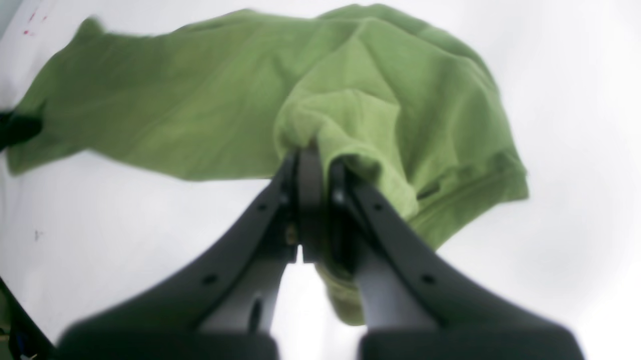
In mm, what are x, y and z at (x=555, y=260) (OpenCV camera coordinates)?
(183, 63, 212)

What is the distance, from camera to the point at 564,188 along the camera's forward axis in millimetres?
220

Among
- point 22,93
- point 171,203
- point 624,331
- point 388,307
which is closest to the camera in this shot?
point 388,307

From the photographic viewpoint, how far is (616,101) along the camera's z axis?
22.3 centimetres

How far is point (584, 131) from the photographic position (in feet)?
0.737

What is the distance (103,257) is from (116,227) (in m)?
0.038

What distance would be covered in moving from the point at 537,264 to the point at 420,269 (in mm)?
218

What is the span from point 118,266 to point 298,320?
0.752 feet

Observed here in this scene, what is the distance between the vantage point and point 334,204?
0.095 m

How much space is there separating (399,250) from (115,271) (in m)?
0.374

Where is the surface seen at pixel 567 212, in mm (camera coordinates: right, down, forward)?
(196, 26, 216)

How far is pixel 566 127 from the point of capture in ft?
0.751

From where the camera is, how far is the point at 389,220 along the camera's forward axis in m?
0.078

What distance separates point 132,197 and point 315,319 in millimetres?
264

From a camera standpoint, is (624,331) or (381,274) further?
(624,331)

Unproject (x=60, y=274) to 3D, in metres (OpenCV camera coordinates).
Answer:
(-0.329, 0.119, 0.341)

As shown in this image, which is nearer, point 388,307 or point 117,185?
point 388,307

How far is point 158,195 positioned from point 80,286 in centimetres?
14.8

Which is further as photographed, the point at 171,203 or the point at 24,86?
the point at 24,86

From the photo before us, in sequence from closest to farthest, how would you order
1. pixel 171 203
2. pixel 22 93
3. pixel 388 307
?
1. pixel 388 307
2. pixel 171 203
3. pixel 22 93

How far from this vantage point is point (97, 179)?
0.357m

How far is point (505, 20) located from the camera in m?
0.262

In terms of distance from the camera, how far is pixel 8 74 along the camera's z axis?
47.2 cm
